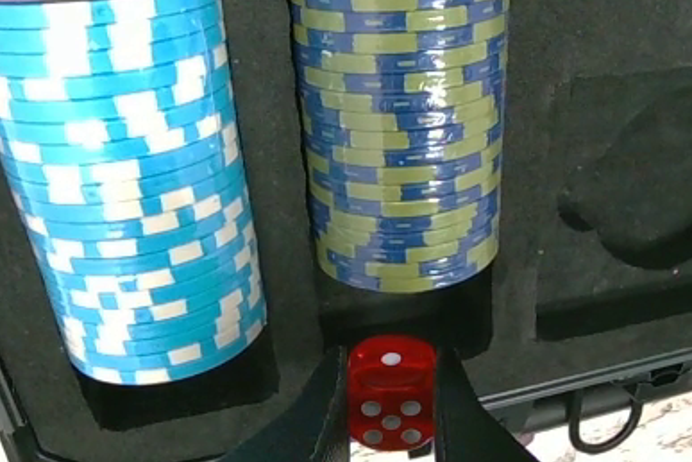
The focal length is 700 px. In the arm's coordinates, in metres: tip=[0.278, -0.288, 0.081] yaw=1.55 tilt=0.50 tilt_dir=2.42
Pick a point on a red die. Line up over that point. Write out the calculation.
Red die: pixel (390, 398)
Going straight down, the gripper lands at: (396, 364)
Error right in the picture ≈ -0.005 m
Error up in the picture ≈ 0.003 m
Picture right, in the arm's axes = (cos(yaw), sin(yaw)) = (cos(1.55), sin(1.55)) = (0.021, 1.000)
Picture up, in the arm's axes = (-sin(yaw), cos(yaw)) = (-1.000, 0.021)
Move = error right · picture right + error up · picture up = -0.005 · (0.021, 1.000) + 0.003 · (-1.000, 0.021) = (-0.003, -0.005) m
Target = tip + move = (0.278, -0.288) + (-0.003, -0.005) = (0.275, -0.293) m
Distance to move = √((-0.003)² + (-0.005)²) = 0.006 m
Lined up before moving (within 0.02 m)? 0.006 < 0.02, so yes
